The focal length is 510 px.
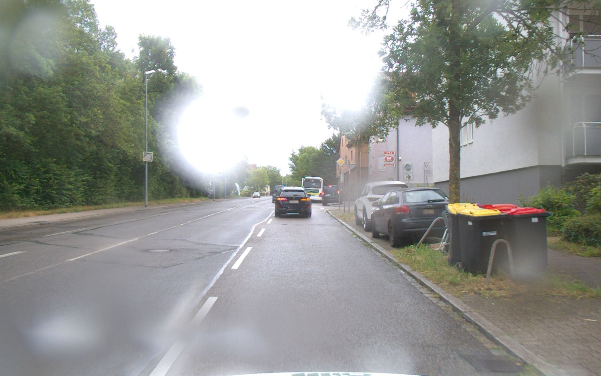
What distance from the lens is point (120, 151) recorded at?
35.8 meters

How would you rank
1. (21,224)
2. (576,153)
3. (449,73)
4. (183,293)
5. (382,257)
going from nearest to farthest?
(183,293) → (449,73) → (382,257) → (576,153) → (21,224)

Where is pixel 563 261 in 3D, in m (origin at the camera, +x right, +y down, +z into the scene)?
(4.78, 1.34, 9.34)

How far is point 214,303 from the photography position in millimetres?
6632

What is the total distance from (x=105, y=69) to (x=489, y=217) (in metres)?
32.4

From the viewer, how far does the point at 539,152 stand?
54.0 ft

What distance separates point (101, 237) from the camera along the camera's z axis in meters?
14.3

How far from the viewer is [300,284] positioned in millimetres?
7764

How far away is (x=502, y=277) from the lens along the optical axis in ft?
26.1

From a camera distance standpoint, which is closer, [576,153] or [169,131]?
[576,153]

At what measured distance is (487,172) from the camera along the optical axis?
68.7ft

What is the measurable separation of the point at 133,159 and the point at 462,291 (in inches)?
1595

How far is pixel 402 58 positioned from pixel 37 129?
25.3 metres

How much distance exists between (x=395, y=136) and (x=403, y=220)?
110 ft

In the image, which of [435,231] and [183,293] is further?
[435,231]

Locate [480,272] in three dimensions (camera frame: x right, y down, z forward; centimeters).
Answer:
(269, 129, 778)

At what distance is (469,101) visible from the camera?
948cm

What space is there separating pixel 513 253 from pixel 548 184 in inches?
342

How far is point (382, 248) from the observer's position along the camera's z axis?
12.4m

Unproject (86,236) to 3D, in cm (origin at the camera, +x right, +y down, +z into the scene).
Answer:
(-629, 140, 1451)

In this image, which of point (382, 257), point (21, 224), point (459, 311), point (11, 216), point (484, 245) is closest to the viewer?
point (459, 311)

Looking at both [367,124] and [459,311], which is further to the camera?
[367,124]

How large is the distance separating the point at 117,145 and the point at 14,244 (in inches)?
980
